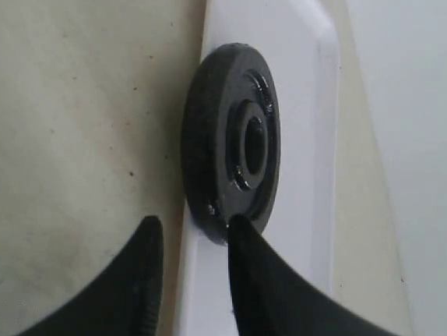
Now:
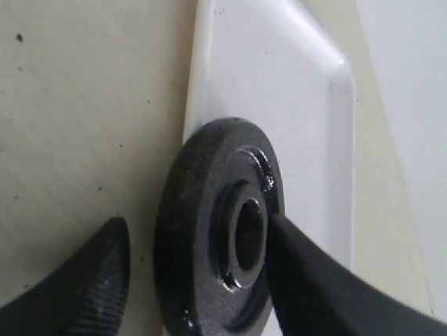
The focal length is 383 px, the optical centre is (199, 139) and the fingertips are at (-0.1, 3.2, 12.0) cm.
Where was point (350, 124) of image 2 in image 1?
[335, 85]
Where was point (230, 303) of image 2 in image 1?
[242, 200]
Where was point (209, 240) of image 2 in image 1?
[225, 146]
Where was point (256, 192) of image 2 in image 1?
[259, 111]
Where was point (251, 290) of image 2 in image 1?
[257, 192]
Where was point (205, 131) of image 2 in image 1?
[220, 50]
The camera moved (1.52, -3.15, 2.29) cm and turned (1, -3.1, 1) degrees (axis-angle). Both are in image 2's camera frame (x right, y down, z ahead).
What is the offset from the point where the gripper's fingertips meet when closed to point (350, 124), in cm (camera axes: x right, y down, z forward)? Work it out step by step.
In image 1: (335, 85)
Lens distortion: small
Corrected for the turn = (335, 85) rotated by (-1, 3.1, -1) degrees = (358, 88)
Disparity in y = 88 - 124 = -36 px
Pixels from centre = 88 - 139 = -51 px
Depth = (focal length · move down - pixels from centre · move ahead) / disparity = (383 · (-3.15) - (-51) · 2.29) / (-36) = (-1206.45 - (-116.79)) / (-36) = -1089.66 / (-36) = 30.3 cm
Right of the camera = (x - centre x) · depth / focal length = (350 - 199) · 30.3 / 383 = 11.9 cm
Down from the camera = (y - centre y) · depth / focal length = (124 - 139) · 30.3 / 383 = -1.2 cm
From the fingertips = (right, down, depth) - fingertips = (11.9, -1.2, 30.3) - (-0.1, 3.2, 12.0) = (12.0, -4.4, 18.3) cm
Between the fingers? no
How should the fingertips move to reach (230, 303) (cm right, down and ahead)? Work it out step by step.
In image 1: (242, 200)
Lens distortion: small
Corrected for the turn = (242, 200) rotated by (-1, 3.1, -1) degrees = (264, 206)
Disparity in y = 206 - 303 = -97 px
Pixels from centre = 206 - 139 = 67 px
Depth = (focal length · move down - pixels from centre · move ahead) / disparity = (383 · (-3.15) - 67 · 2.29) / (-97) = (-1206.45 - 153.43) / (-97) = -1359.88 / (-97) = 14.0 cm
Right of the camera = (x - centre x) · depth / focal length = (230 - 199) · 14.0 / 383 = 1.1 cm
Down from the camera = (y - centre y) · depth / focal length = (303 - 139) · 14.0 / 383 = 6.0 cm
From the fingertips = (right, down, depth) - fingertips = (1.1, 6.0, 14.0) - (-0.1, 3.2, 12.0) = (1.2, 2.8, 2.0) cm
Between the fingers? no
